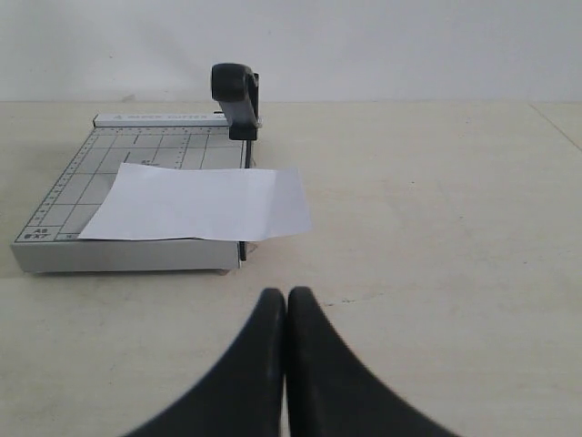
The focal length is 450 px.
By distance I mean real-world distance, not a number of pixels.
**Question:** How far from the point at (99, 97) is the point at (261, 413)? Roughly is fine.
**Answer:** Around 69 centimetres

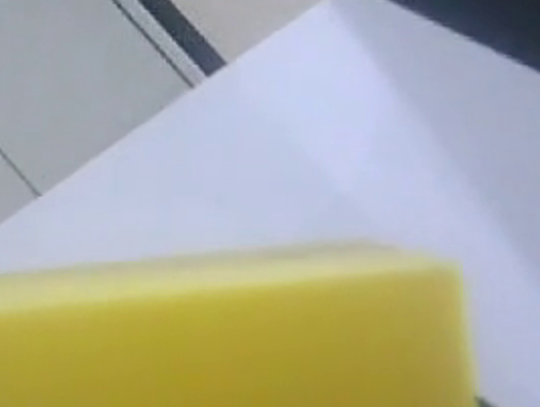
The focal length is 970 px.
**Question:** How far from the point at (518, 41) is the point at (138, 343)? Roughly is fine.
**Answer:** Around 8 centimetres

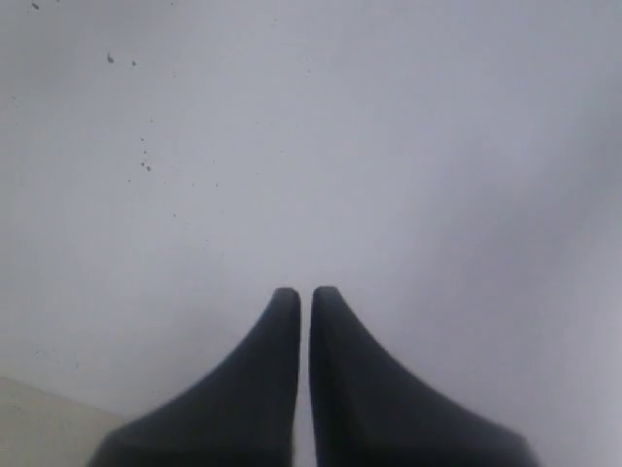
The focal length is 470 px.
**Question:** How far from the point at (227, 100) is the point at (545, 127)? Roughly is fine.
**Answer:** Around 37 centimetres

